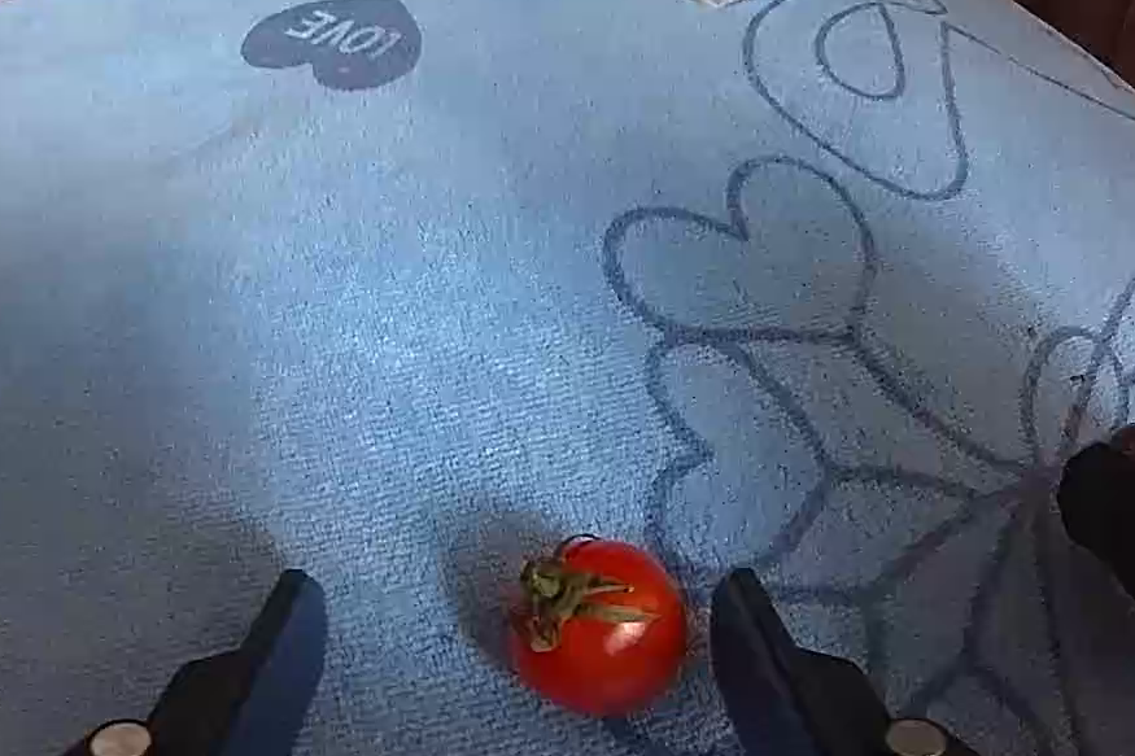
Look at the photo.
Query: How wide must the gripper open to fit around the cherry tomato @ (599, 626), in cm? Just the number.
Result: 2.6
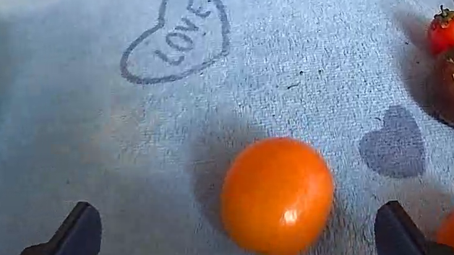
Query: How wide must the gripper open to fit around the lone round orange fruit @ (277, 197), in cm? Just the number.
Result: 3.7
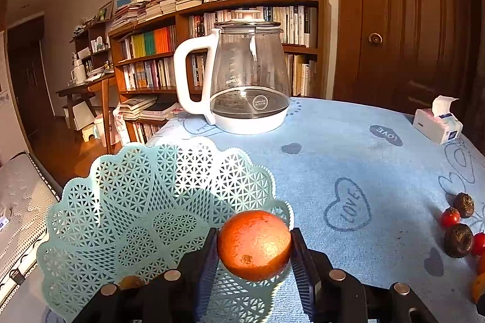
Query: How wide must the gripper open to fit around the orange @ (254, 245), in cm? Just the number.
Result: 3.7
